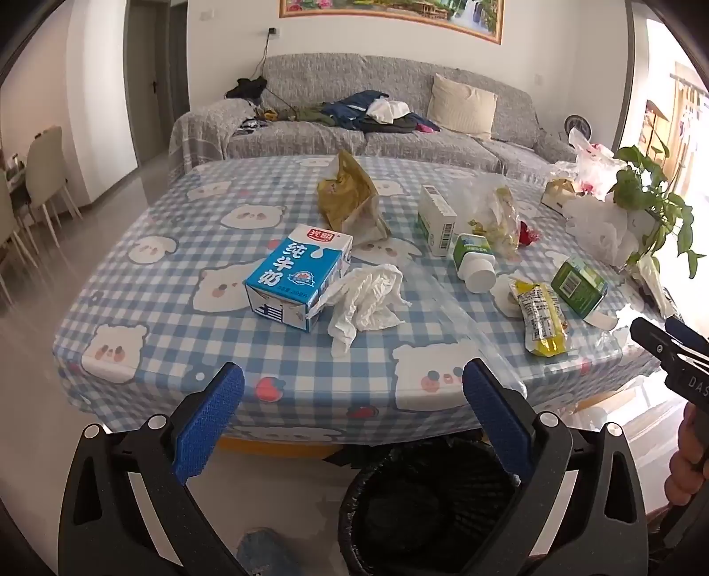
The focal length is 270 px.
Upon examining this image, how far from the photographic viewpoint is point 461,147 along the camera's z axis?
1070mm

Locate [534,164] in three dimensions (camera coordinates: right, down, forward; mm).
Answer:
(999, -693, 1130)

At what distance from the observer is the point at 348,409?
208 mm

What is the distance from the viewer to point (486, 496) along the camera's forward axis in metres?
0.34

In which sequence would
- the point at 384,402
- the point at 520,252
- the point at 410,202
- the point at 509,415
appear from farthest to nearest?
the point at 410,202
the point at 520,252
the point at 384,402
the point at 509,415

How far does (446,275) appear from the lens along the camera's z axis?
317 mm

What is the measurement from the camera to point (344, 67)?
1265mm

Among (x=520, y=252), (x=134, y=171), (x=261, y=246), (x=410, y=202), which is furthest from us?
(x=134, y=171)

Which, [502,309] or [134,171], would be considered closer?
[502,309]

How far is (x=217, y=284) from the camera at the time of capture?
0.934 ft

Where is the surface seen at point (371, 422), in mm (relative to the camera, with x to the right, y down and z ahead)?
(17, 120, 229)

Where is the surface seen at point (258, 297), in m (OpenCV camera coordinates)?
(-0.084, 0.005, 0.235)

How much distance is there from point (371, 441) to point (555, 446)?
10.77 inches

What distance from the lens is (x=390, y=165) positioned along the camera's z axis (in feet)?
1.96

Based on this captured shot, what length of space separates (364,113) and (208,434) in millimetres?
1428

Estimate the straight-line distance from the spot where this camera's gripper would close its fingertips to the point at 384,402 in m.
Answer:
0.10

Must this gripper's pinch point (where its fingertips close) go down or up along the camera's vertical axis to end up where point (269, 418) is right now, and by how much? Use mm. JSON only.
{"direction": "down", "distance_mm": 82}

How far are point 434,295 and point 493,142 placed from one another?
160.7 cm

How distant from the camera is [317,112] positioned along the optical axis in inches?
48.54

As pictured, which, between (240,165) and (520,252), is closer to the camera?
(520,252)

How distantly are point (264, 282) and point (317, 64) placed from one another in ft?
5.68

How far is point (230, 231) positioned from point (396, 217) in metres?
0.25

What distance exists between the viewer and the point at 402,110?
1.21 meters

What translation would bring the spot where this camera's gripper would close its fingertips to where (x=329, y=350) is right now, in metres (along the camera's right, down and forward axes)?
(-0.020, 0.017, 0.105)

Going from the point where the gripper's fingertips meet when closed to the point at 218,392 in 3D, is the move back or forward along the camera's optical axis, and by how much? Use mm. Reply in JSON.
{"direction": "back", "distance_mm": 48}

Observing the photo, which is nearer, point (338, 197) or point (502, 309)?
point (502, 309)

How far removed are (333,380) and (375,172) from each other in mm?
478
